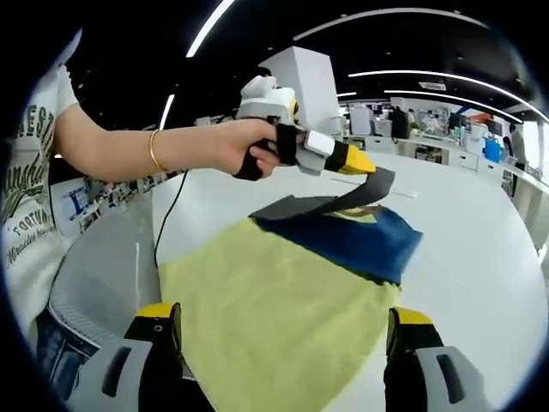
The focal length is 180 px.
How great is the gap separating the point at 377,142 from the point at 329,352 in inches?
98.24

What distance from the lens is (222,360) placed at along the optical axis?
0.478 ft

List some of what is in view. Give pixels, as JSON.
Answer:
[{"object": "grey sheet", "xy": [94, 275]}, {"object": "white table", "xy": [480, 283]}, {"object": "dark sleeve", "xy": [347, 200]}]

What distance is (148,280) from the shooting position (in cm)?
28.2

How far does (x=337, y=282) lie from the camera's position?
0.222m

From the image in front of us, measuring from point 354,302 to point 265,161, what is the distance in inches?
7.58

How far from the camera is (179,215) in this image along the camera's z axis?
0.545 meters

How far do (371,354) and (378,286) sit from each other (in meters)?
0.093

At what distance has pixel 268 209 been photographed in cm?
44.4

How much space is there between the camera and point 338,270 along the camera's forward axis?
24.1cm

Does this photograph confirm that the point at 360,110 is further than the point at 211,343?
Yes

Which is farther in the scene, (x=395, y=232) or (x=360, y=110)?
(x=360, y=110)

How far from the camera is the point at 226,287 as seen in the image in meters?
0.247

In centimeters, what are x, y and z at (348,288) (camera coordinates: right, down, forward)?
(8.4, 8.4, 20.9)

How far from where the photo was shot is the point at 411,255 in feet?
0.749

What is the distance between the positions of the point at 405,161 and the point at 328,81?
3.085 m

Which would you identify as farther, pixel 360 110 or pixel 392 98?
pixel 392 98

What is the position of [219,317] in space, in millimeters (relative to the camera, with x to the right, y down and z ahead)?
(-80, 120, 200)
